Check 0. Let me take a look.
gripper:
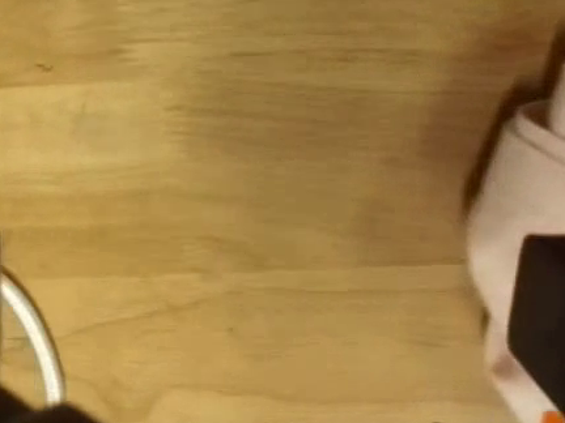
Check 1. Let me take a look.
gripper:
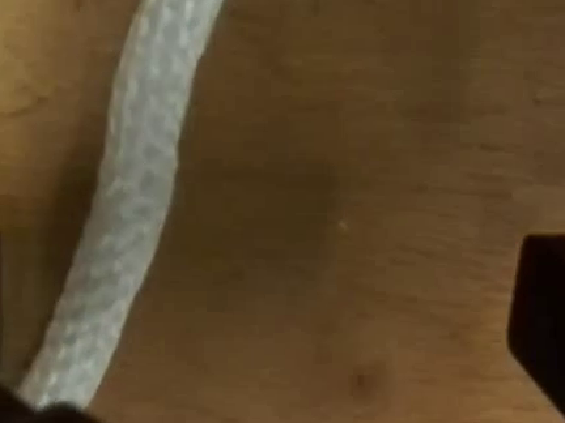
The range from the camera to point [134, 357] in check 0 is 36.2 centimeters.
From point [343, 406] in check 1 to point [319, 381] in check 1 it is 0.7 centimeters.
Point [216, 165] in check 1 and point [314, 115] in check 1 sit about 2.0 centimeters from each other.
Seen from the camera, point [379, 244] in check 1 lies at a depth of 19.1 centimeters.
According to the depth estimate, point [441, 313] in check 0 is 35.8 centimeters from the camera.
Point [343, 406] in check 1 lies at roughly 20.1 centimeters from the camera.
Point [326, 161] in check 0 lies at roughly 32.1 centimeters from the camera.
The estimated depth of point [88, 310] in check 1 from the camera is 17.3 centimeters.
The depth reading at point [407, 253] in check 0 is 34.3 centimeters.
